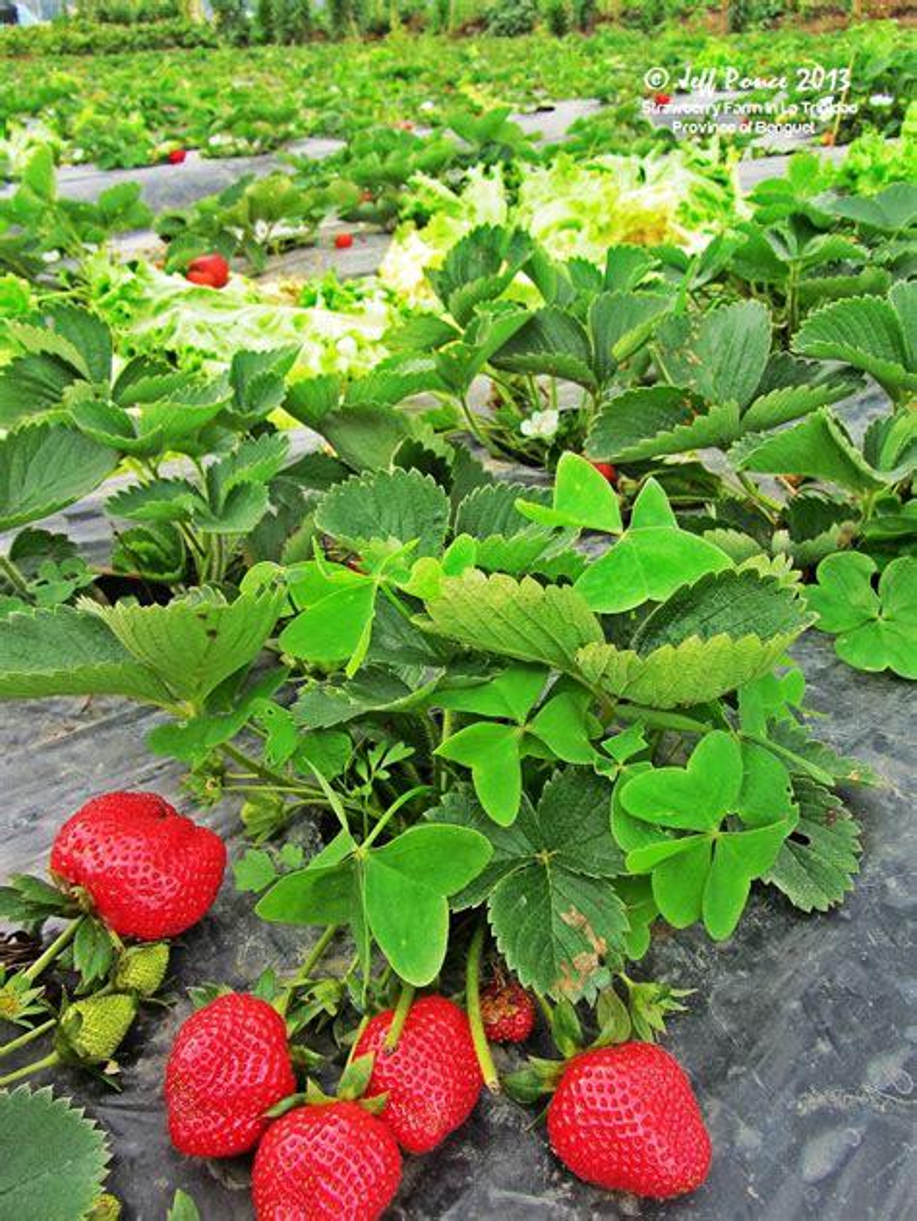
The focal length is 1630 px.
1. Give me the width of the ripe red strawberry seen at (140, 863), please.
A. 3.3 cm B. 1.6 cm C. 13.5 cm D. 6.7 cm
A. 3.3 cm
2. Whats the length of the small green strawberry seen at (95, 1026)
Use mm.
22 mm.
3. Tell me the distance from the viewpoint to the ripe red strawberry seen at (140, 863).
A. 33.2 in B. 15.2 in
B. 15.2 in
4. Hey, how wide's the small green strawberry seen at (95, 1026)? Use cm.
1.5 cm.
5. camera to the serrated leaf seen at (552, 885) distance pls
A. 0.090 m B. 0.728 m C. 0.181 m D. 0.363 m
D. 0.363 m
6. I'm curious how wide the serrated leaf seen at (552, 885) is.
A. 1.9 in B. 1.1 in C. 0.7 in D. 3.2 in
A. 1.9 in
